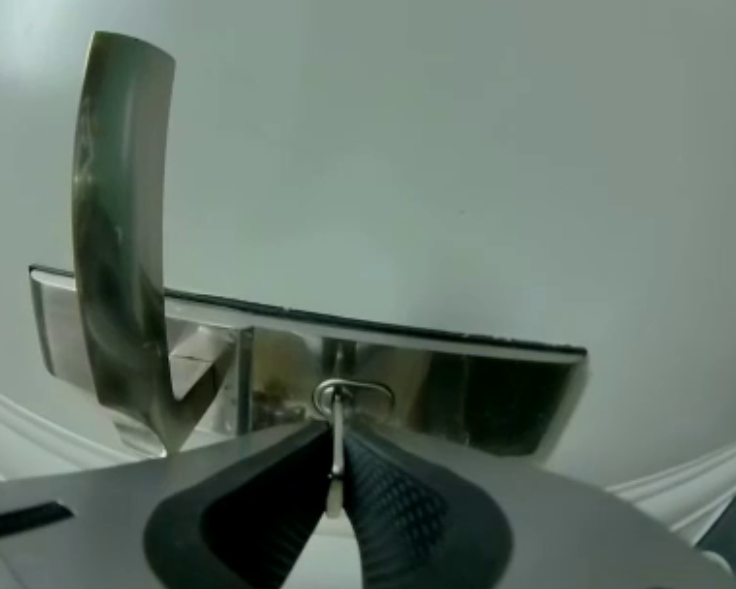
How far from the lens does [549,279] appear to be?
0.135 m

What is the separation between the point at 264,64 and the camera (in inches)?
3.96

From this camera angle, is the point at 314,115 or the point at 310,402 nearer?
the point at 314,115

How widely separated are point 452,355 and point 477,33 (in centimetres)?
14.9

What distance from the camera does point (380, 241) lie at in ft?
0.410

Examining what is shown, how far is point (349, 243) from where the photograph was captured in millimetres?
124

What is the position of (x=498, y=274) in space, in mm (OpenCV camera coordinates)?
(61, -9, 133)

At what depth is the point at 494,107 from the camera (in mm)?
113

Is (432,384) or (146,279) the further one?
(432,384)

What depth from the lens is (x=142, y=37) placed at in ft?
0.291

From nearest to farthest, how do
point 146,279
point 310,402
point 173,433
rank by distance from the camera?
point 146,279 < point 173,433 < point 310,402

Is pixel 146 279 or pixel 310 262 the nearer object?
pixel 146 279

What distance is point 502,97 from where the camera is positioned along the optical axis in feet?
0.366

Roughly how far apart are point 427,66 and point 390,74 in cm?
1.7

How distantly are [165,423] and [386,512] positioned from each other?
0.086 meters

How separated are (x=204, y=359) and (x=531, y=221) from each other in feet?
0.538

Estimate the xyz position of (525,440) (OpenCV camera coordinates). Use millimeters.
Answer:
(94, 86, 156)

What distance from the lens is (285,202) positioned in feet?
0.385

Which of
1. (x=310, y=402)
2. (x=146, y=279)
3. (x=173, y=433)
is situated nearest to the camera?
(x=146, y=279)

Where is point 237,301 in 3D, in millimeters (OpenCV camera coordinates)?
(-60, 4, 127)

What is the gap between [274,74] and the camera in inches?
4.02

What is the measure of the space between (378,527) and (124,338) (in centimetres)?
9.4

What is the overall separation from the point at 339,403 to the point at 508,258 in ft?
0.338
